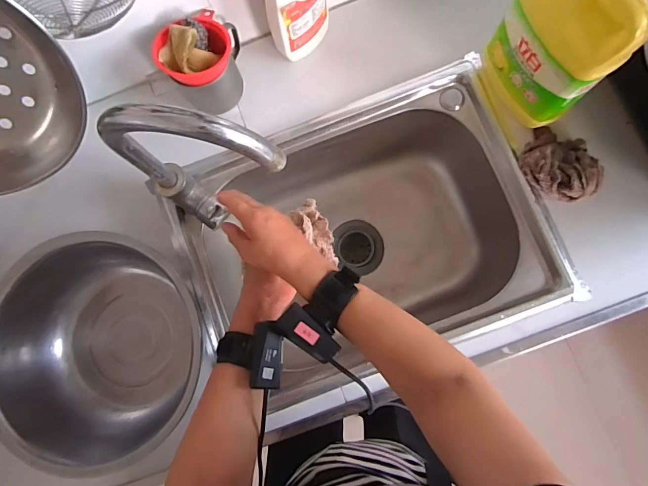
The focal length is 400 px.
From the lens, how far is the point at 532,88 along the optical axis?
51.1 centimetres

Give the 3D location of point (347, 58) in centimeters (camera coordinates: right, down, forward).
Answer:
(4.6, -35.3, 75.7)

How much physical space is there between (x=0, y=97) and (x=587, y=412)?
1583 mm

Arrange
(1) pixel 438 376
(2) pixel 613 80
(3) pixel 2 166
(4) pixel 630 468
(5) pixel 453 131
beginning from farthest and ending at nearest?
(4) pixel 630 468
(5) pixel 453 131
(2) pixel 613 80
(3) pixel 2 166
(1) pixel 438 376

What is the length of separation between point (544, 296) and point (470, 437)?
321 mm

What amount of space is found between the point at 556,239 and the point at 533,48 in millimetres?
260

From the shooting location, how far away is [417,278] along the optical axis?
0.774 m

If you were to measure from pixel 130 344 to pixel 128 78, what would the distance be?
1.355ft

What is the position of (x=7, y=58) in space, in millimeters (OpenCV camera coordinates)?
(-327, -190, 409)

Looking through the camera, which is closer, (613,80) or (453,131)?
(613,80)

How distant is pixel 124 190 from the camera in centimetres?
61.9

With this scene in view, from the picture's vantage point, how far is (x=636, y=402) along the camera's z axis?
3.921ft

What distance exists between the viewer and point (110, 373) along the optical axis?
60.3 cm

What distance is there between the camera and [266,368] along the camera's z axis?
16.41 inches

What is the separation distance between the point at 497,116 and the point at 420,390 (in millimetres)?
439

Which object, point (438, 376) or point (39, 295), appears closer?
point (438, 376)

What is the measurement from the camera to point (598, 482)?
1246 mm

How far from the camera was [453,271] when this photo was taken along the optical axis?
74.5 centimetres

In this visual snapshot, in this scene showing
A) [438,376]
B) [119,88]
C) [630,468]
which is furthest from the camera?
[630,468]

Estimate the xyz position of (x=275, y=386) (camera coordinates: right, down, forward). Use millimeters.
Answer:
(-51, 152, 420)

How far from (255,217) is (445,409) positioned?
25.9cm

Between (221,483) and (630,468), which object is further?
(630,468)

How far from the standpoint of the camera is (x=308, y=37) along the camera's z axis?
0.607 metres
